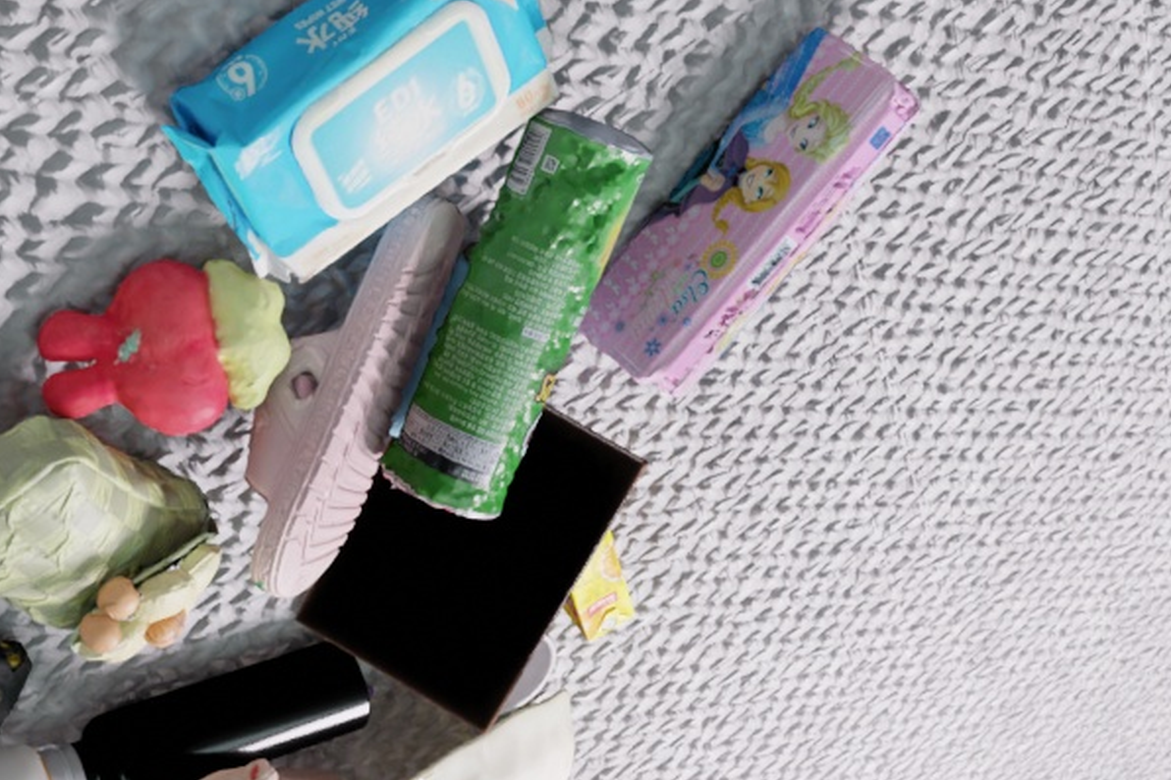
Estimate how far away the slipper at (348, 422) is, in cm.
99.7
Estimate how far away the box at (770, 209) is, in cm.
109.2
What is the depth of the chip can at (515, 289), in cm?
98.3
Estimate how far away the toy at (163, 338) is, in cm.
94.1
